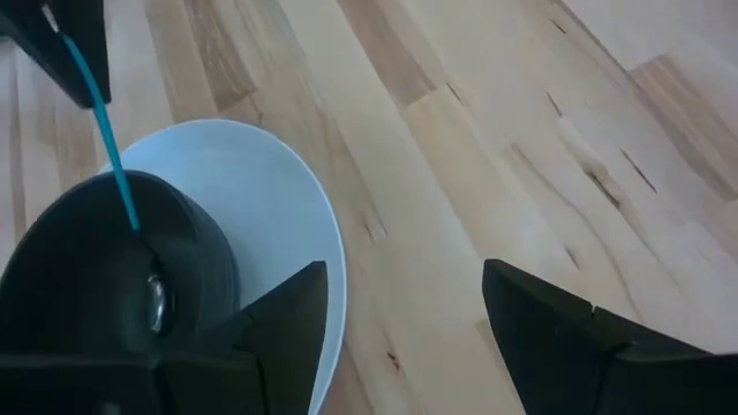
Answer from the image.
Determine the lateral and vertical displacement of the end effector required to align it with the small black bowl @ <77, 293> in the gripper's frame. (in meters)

Adjust 0.206 m left and 0.084 m down.

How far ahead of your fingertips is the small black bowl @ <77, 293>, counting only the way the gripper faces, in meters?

0.117 m forward.

